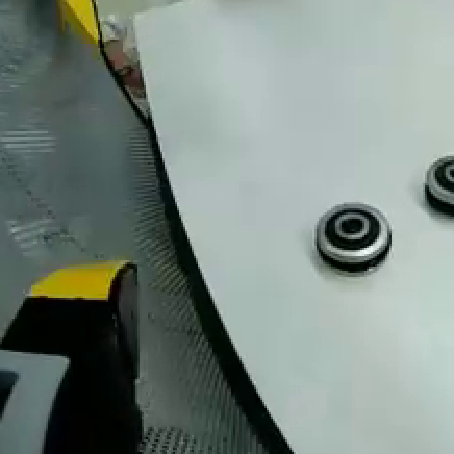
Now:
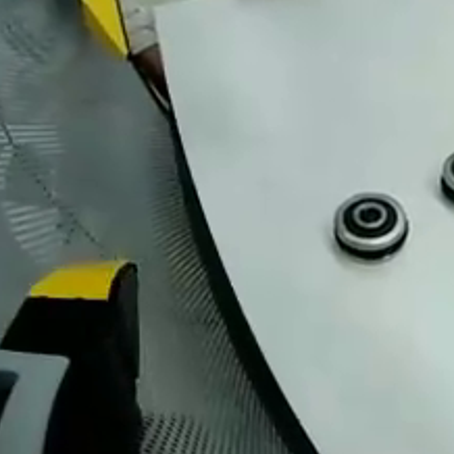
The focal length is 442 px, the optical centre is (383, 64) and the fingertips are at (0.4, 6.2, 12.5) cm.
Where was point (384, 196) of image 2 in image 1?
[366, 207]
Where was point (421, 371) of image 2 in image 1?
[409, 384]
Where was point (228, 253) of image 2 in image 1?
[207, 265]
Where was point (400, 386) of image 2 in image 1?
[388, 399]
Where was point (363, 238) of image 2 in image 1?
[345, 250]
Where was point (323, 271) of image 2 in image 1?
[306, 282]
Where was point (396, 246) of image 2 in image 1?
[380, 258]
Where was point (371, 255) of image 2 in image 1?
[354, 268]
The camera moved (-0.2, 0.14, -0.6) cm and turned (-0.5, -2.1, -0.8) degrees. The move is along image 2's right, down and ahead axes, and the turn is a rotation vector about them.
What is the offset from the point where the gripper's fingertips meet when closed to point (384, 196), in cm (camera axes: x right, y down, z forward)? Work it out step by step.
Match in image 1: (366, 207)
Lens distortion: small
Corrected for the turn = (366, 207) rotated by (0.5, 2.1, 0.8) degrees = (380, 202)
Parallax in y = 202 - 196 = 6 px, too small to triangulate
Depth by eye ≈ 26.0 cm
Right of the camera ≈ 0.0 cm
Down from the camera ≈ 8.0 cm
Offset = (right, down, depth) - fingertips = (0.0, 8.0, 26.0) - (0.4, 6.2, 12.5) = (-0.4, 1.8, 13.5) cm
Between the fingers? no
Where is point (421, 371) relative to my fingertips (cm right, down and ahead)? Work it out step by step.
Match in image 1: (409, 384)
Lens distortion: too large to triangulate
Depth by eye ≈ 17.6 cm
Right of the camera ≈ 1.8 cm
Down from the camera ≈ 14.9 cm
Offset = (right, down, depth) - fingertips = (1.8, 14.9, 17.6) - (0.4, 6.2, 12.5) = (1.4, 8.7, 5.1) cm
Between the fingers? no
